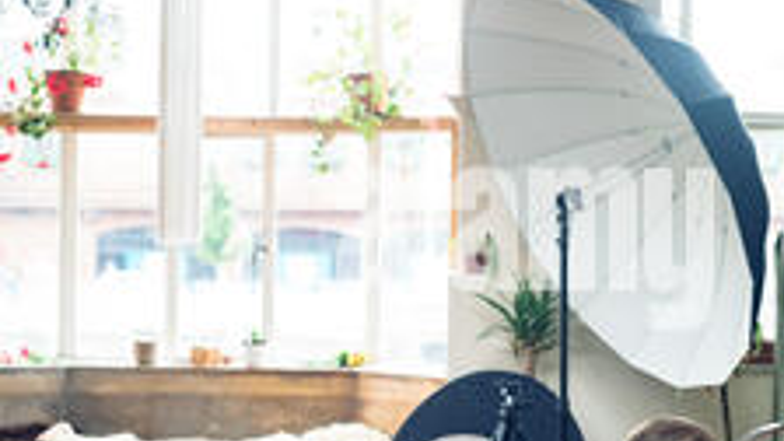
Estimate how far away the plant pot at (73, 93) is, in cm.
780.5
